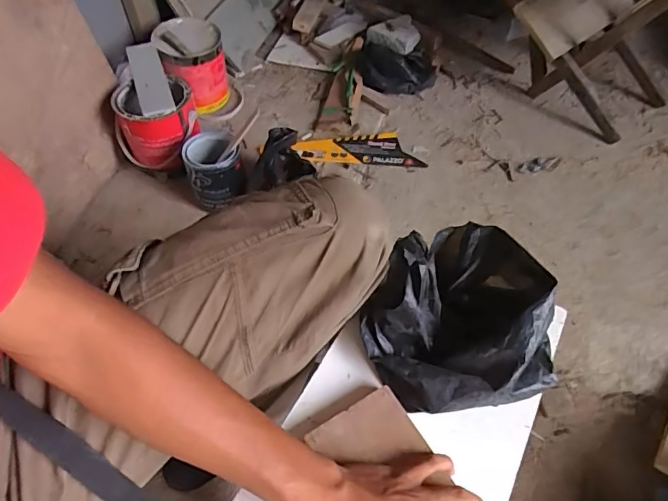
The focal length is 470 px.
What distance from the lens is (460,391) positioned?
0.465m

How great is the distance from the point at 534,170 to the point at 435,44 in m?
0.527

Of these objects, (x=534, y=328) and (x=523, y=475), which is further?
(x=523, y=475)

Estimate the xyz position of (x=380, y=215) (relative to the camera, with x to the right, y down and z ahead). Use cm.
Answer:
(4.3, -3.2, 43.2)

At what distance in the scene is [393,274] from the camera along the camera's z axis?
1.640ft

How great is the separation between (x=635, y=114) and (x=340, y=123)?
2.442 ft

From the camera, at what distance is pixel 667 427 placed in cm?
70.1

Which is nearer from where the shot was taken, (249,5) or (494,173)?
(494,173)

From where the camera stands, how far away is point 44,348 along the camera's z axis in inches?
12.23

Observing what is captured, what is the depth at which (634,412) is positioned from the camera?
29.28 inches

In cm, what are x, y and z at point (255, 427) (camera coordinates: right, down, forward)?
(-6.2, 14.0, 37.5)

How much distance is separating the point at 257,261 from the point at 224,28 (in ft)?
3.497

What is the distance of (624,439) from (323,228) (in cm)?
62.9

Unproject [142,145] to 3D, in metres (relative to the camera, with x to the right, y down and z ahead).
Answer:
(-0.379, -0.208, 0.935)

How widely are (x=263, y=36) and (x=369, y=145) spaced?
21.69 inches

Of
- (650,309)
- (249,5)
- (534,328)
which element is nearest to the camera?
(534,328)

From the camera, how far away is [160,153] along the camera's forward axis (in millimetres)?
946

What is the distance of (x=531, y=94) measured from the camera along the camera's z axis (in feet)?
3.982

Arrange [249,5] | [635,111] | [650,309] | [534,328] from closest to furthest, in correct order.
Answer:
[534,328] → [650,309] → [635,111] → [249,5]

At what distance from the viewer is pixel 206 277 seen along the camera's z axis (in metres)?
0.403

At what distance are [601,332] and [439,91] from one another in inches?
27.55

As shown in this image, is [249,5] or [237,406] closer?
[237,406]

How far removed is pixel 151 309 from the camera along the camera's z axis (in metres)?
0.402
